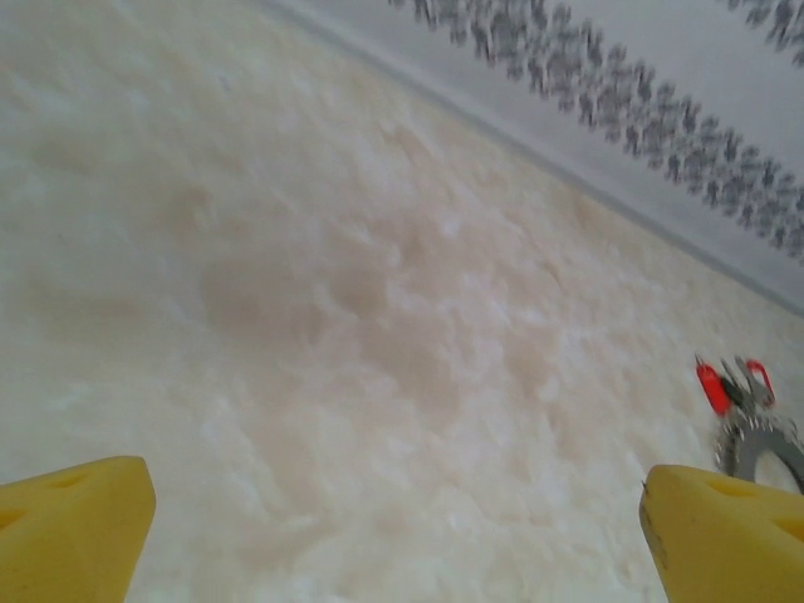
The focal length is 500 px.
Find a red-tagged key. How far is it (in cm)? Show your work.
Location: (707, 376)
Edges: (700, 358), (725, 413)
Apparent span = sqrt((725 - 700)^2 + (413 - 358)^2) = 60 px
Real span ≈ 5.2 cm
Distance from the camera = focal length * real span / apparent span = 500 * 5.2 / 60 = 43.3 cm
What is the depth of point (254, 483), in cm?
23.4
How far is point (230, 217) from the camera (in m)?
0.286
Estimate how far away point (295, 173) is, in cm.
32.2
